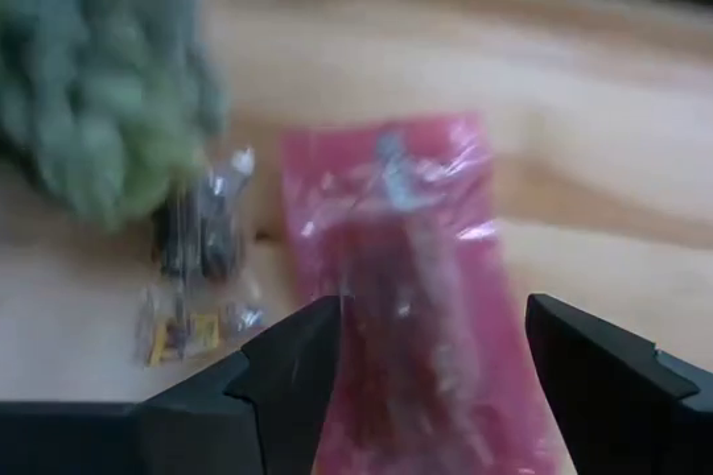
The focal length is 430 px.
Compute the x-y correction (tool frame, no approach) needed to point the gripper at the flat pink packet @ <400, 269>. Give it in centimetres. No need to be exact. Reply in plain English.
Answer: Just 1 centimetre left and 1 centimetre up.
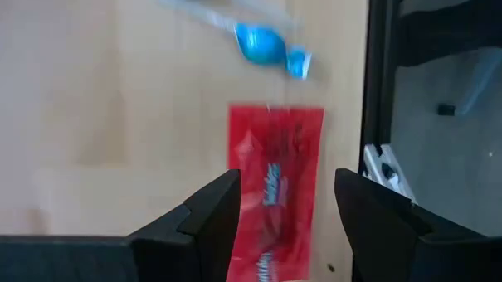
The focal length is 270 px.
Compute the x-y correction (tool frame, no approach) needed to point the gripper at the blue-wrapped lollipop @ <270, 45>. Give it in centimetres. No need to be exact. Reply in plain English.
Answer: Just 1 centimetre left and 5 centimetres up.
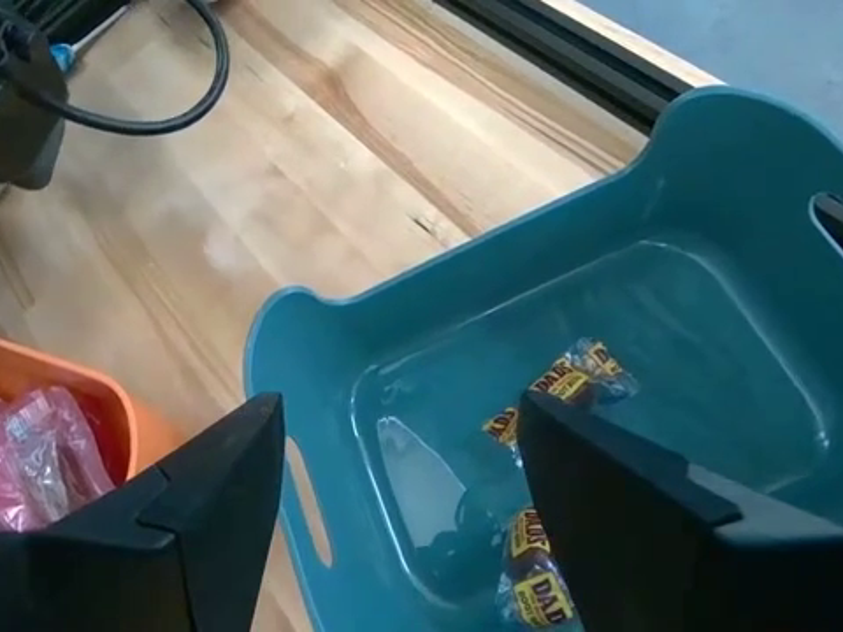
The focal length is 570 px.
Compute the x-y correction (tool frame, no approach) needed to point the gripper at the teal bin @ <696, 158>. Give it in centimetres. No need to be exact. Reply in plain English.
Answer: Just 11 centimetres right and 4 centimetres up.
